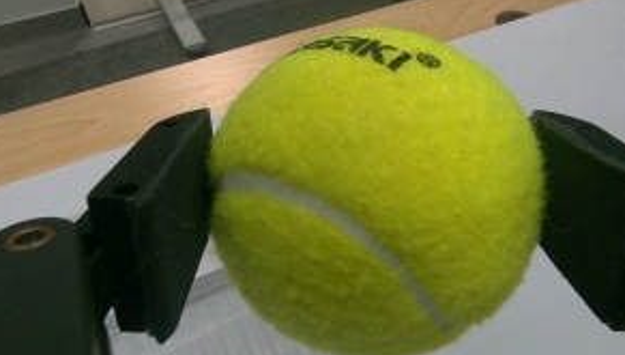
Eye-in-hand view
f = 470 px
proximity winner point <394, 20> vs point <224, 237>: point <224, 237>
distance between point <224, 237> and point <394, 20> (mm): 419
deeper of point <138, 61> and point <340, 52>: point <138, 61>
